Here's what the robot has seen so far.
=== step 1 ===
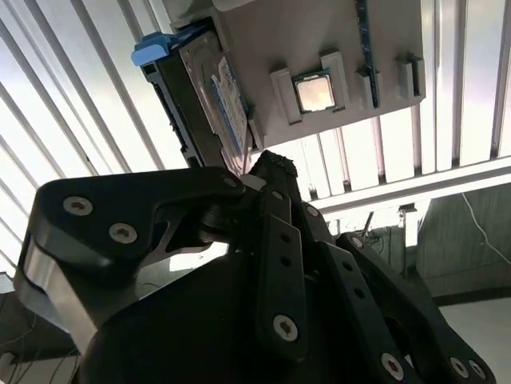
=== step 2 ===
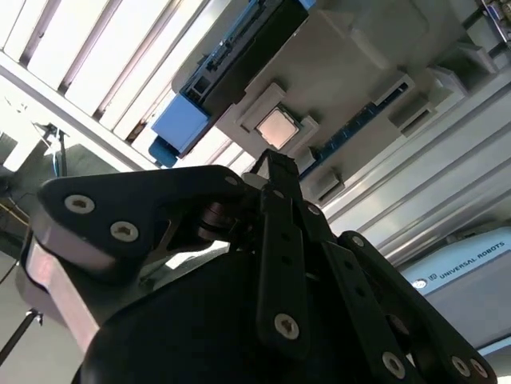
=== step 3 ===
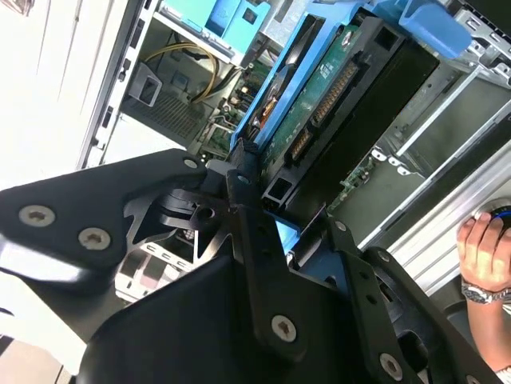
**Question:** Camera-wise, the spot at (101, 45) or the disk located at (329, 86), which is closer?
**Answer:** The disk located at (329, 86) is nearer the lens.

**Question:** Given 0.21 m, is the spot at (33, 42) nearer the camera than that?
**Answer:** no

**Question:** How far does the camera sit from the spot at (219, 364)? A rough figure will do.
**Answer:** Approximately 0.06 m.

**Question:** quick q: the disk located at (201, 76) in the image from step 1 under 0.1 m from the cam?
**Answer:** no

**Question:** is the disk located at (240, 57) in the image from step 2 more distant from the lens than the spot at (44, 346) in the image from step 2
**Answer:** no

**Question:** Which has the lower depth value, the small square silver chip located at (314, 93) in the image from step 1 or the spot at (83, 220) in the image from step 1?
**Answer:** The spot at (83, 220) in the image from step 1 is closer.

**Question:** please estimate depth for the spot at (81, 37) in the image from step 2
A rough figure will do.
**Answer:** Depth: 0.29 m.

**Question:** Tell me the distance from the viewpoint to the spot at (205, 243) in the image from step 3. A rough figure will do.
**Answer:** About 0.11 m.

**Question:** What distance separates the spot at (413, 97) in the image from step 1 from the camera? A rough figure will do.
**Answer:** Around 0.28 m.

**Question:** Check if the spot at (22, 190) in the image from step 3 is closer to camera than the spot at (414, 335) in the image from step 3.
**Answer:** yes

